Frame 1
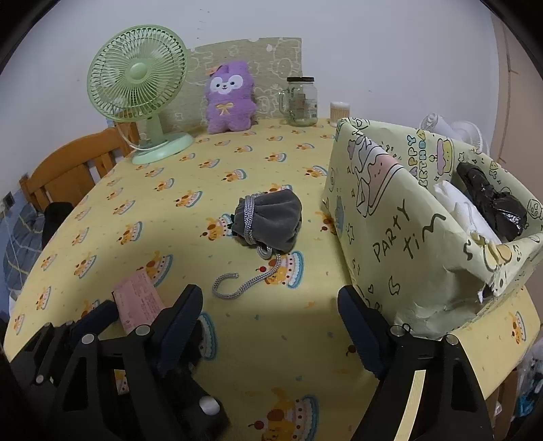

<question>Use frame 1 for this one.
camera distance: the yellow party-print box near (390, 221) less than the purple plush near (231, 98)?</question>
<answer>yes</answer>
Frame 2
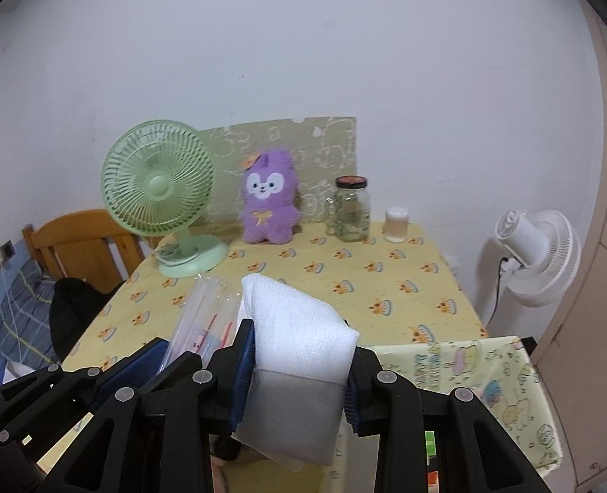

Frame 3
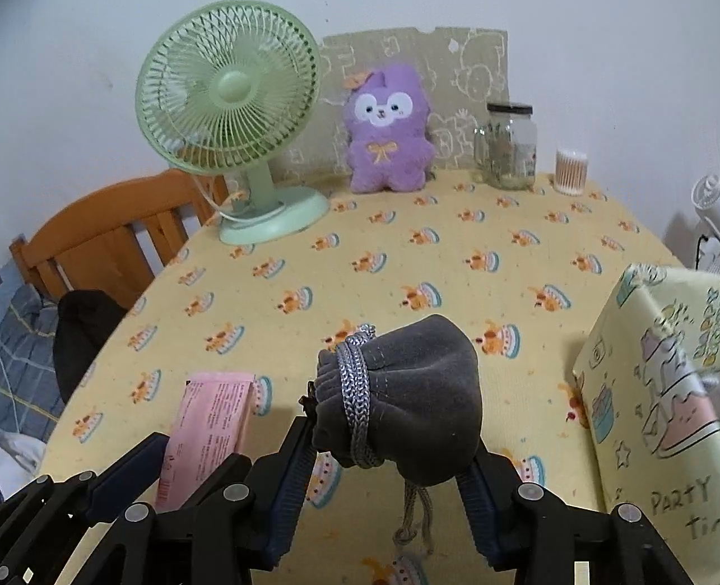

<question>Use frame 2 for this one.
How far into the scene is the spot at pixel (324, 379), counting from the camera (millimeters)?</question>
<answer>About 79 millimeters.</answer>
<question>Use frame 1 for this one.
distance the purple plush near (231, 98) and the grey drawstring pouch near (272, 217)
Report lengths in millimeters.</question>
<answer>About 447 millimeters, straight-line.</answer>
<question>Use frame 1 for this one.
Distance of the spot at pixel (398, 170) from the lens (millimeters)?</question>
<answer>Close to 73 millimeters.</answer>
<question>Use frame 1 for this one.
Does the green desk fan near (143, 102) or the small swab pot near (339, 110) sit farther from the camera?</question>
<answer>The farther one is the small swab pot.</answer>
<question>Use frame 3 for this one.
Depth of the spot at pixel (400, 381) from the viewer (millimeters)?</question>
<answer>Somewhere near 95 millimeters.</answer>
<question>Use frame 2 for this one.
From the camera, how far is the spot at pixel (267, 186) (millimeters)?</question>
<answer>578 millimeters from the camera.</answer>
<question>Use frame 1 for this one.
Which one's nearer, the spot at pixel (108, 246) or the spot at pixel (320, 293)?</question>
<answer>The spot at pixel (320, 293).</answer>
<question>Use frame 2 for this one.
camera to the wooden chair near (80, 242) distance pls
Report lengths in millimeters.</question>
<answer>Maybe 735 millimeters.</answer>
